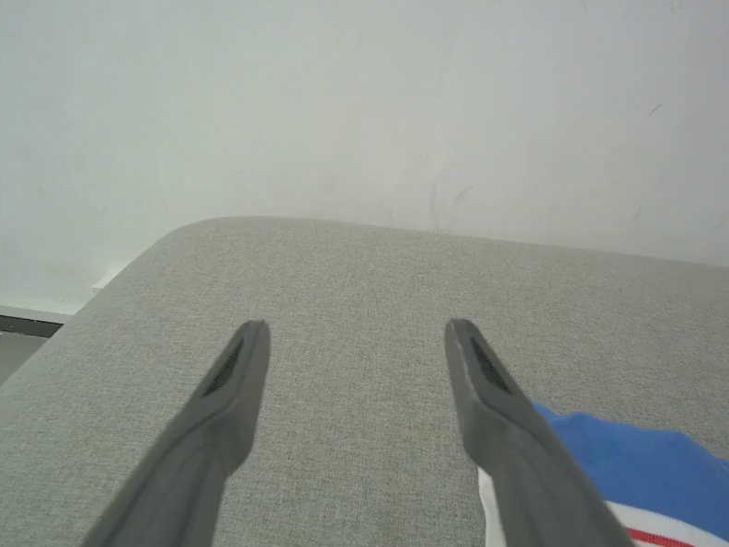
Q: Pick the nearer of the garment at (708, 492) and pixel (645, 39).
[a] the garment at (708, 492)
[b] pixel (645, 39)
A: [a] the garment at (708, 492)
Q: Determine whether pixel (412, 442) is located at a distance greater than 500 mm from the camera.
[a] Yes
[b] No
A: [b] No
Q: How far back from the lens is pixel (654, 412)?
[a] 131 mm
[b] 36 mm
[c] 250 mm
[d] 68 mm
A: [c] 250 mm
Q: Find the depth of pixel (141, 355).
[a] 302 mm
[b] 440 mm
A: [a] 302 mm
Q: How far from the camera would you say pixel (724, 333) is?
[a] 323 mm
[b] 149 mm
A: [a] 323 mm
